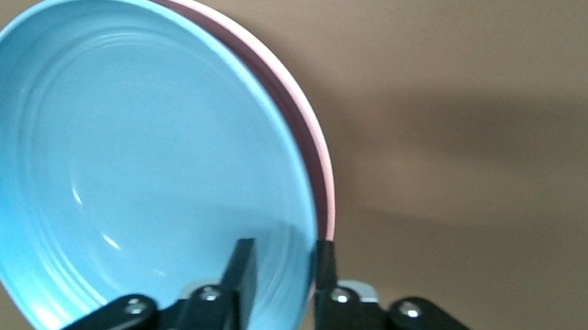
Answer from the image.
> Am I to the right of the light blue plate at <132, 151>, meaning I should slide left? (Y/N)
Y
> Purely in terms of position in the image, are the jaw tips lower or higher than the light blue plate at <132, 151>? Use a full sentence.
The jaw tips are lower in the image.
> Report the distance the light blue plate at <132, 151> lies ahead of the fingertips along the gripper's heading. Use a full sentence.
The fingertips would draw level with the light blue plate at <132, 151> after a forward move of 51 mm.
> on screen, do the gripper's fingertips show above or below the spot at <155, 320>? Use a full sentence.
In the photo, the gripper's fingertips are above the spot at <155, 320>.
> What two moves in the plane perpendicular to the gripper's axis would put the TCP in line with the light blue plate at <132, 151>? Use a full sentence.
The gripper should go 81 mm to the left and 36 mm up.
